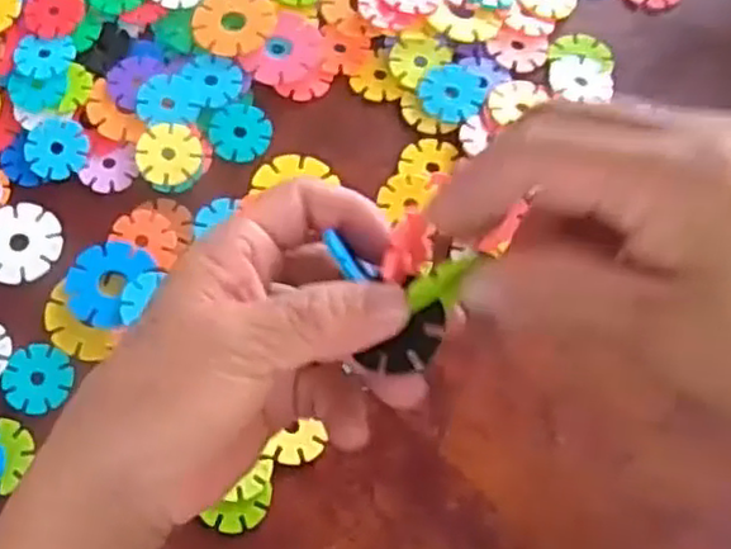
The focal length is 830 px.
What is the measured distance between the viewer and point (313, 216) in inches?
10.92

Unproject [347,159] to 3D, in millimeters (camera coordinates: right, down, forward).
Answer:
(-11, -58, 423)

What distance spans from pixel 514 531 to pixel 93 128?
26.4cm

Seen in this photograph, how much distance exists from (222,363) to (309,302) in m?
0.03

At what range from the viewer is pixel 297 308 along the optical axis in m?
0.24

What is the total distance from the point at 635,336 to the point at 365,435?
0.523 ft

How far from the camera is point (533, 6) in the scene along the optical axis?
18.08 inches

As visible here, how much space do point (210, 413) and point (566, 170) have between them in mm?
116

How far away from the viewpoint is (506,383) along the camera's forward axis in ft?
1.27

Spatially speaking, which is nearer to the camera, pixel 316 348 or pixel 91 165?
pixel 316 348

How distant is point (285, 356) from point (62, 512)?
3.16 inches

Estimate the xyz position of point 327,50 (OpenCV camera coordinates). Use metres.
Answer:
(-0.022, -0.117, 0.434)

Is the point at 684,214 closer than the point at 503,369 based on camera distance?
Yes

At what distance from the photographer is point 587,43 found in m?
0.46

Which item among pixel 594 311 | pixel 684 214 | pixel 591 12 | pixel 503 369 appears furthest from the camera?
pixel 591 12

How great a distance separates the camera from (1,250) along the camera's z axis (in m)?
0.37

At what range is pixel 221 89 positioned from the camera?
0.41 meters

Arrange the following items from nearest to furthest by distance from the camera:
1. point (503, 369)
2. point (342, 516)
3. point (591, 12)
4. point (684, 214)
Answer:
point (684, 214) < point (342, 516) < point (503, 369) < point (591, 12)

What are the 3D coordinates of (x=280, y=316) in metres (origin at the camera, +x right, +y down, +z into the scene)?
(-0.026, 0.012, 0.244)

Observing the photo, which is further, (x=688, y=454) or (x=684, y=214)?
(x=688, y=454)

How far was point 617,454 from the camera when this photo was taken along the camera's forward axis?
1.244 ft

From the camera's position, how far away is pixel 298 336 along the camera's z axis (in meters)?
0.24
